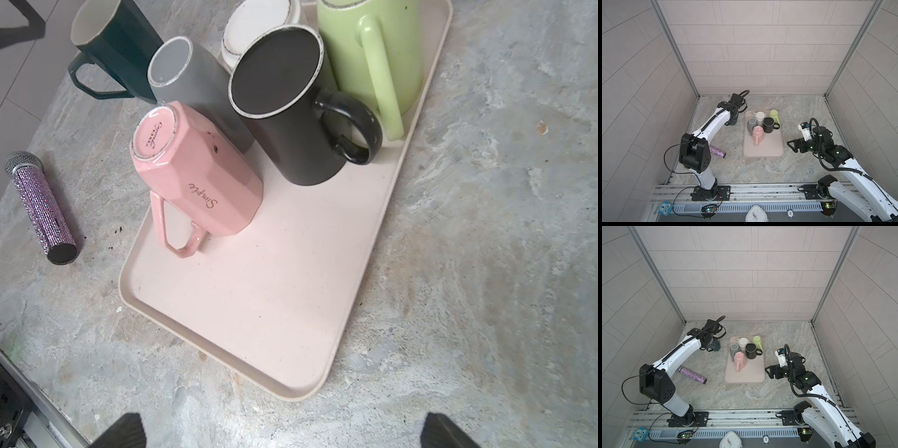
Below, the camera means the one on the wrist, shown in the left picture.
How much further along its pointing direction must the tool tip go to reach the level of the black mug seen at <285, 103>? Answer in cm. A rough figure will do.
Ignoring sideways offset, the black mug seen at <285, 103> is ahead of the fingertips along the tool axis by 18 cm.
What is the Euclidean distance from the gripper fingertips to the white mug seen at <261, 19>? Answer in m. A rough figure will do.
Measured at the fingertips, my distance to the white mug seen at <261, 19> is 0.31 m.
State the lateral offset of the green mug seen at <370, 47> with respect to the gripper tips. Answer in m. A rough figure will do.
Centering the tool tip on the green mug seen at <370, 47> calls for a sideways translation of 0.07 m right.
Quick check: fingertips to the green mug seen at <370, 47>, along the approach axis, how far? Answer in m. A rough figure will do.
Along where the gripper points, the separation between its tips and the green mug seen at <370, 47> is 0.19 m.
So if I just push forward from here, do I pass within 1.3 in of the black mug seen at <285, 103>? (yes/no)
No.
